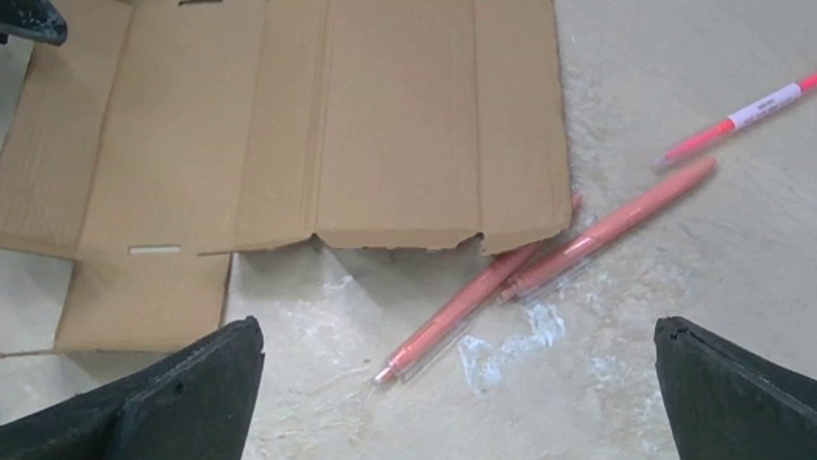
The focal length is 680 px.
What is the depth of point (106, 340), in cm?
35.6
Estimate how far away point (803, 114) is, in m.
0.396
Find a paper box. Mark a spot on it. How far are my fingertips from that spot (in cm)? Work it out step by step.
Where the fingertips would meet: at (459, 312), depth: about 14.8 cm
Paper box: at (264, 108), depth: about 41.4 cm
Ahead = object depth - fingertip depth = 41.4 - 14.8 = 26.6 cm
Right of the fingertips: about -12.3 cm
Down from the fingertips: about -7.7 cm
Straight-line distance = sqrt(ahead^2 + right^2 + down^2) = sqrt(26.6^2 + (-12.3)^2 + (-7.7)^2) = 30.3 cm
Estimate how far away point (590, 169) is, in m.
0.388
